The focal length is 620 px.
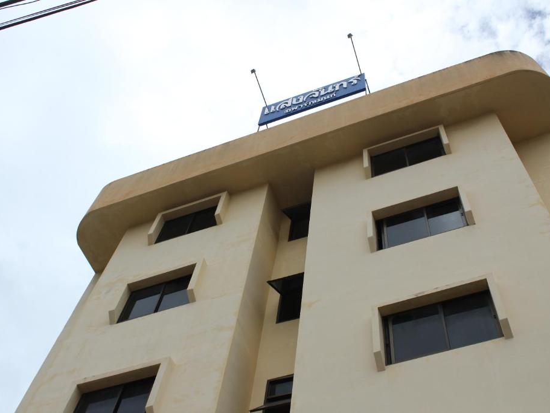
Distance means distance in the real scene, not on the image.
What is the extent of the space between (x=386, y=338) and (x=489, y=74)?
7.40 m

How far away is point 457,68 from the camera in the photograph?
48.5ft

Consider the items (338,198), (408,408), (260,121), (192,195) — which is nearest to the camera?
(408,408)

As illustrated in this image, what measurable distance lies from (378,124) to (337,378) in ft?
24.2

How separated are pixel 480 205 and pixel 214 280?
5388 millimetres

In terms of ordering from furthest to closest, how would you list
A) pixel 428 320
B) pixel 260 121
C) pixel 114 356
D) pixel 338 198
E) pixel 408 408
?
pixel 260 121 → pixel 338 198 → pixel 114 356 → pixel 428 320 → pixel 408 408

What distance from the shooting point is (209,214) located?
1555 cm

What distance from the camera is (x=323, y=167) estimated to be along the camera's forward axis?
50.3 ft

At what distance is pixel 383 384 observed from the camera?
851 cm

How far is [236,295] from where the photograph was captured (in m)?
11.9

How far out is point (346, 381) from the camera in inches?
349

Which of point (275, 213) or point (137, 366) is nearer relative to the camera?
point (137, 366)

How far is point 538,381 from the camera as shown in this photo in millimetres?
7444

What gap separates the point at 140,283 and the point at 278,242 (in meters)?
3.50

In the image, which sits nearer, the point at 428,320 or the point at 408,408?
the point at 408,408

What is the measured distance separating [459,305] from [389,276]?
142 cm

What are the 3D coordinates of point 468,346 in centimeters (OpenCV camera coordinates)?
(265, 192, 845)

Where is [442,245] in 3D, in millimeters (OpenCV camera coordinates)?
(2882, 674, 10563)

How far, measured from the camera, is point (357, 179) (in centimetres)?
1408

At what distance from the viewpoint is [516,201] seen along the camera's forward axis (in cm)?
1079

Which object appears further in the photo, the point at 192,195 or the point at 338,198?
the point at 192,195

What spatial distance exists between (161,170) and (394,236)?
7429mm

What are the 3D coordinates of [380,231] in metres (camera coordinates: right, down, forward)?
(2.08, 0.49, 12.12)
